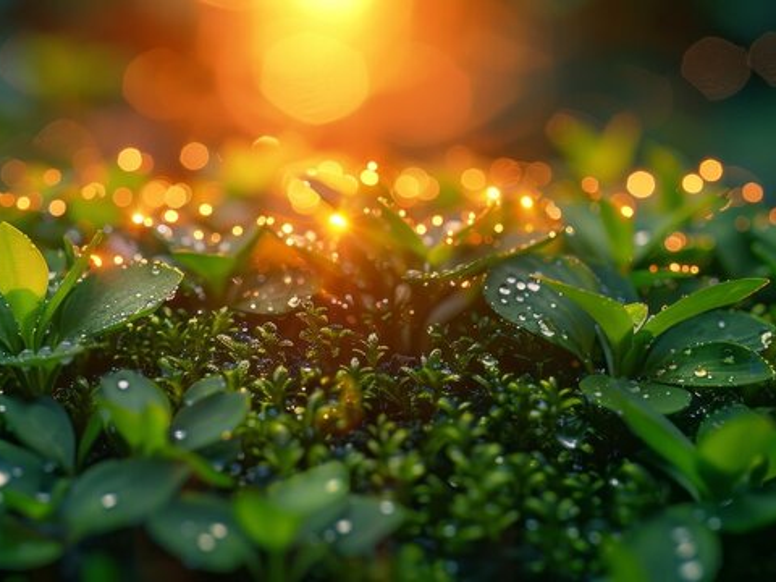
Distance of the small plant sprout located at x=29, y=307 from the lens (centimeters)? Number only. 31.2
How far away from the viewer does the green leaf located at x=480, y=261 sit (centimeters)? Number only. 32.9
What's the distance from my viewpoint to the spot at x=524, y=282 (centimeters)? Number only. 33.2
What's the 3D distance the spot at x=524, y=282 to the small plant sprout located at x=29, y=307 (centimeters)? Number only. 10.1
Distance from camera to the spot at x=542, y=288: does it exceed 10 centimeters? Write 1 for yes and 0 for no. 1
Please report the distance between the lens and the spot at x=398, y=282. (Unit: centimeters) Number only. 34.6
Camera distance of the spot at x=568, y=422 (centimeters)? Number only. 31.0
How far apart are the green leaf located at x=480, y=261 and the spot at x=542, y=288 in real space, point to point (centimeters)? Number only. 1.4
